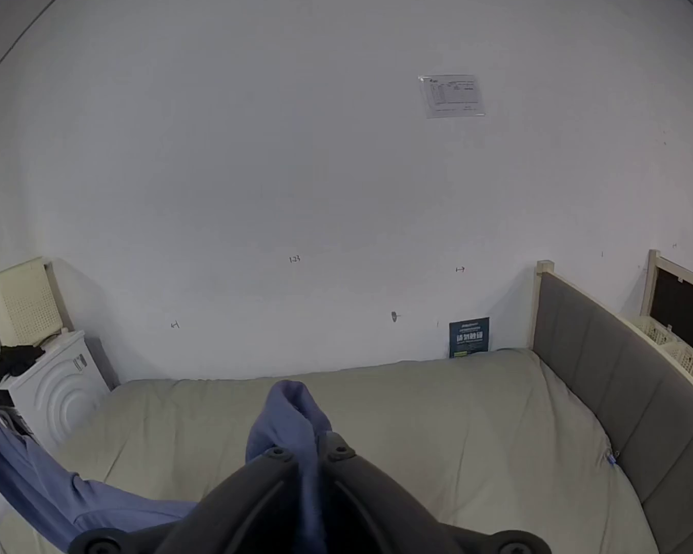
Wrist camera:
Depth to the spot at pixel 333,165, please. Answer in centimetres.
That's 98.4 centimetres.

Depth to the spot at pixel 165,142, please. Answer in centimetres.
That's 95.8 centimetres.

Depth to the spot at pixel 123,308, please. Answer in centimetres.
That's 117.1 centimetres.

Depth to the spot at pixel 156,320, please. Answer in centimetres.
That's 117.9 centimetres.

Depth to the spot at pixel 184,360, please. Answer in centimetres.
That's 123.1 centimetres.

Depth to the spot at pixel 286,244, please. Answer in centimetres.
That's 106.6 centimetres.

